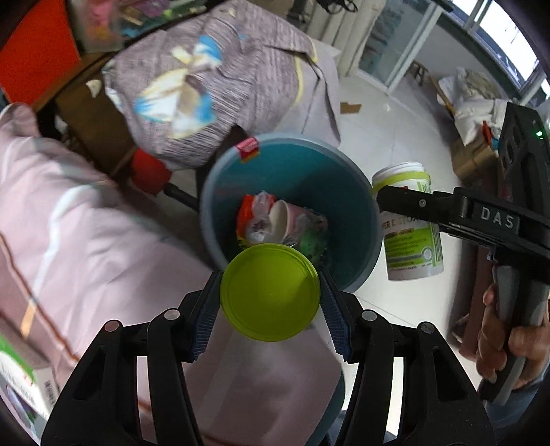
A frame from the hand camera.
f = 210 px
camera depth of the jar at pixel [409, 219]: 125 mm
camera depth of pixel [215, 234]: 223 mm
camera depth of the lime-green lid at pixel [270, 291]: 114 mm
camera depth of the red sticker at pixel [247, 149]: 266 mm
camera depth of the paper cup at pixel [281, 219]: 328 mm
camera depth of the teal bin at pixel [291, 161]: 321 mm
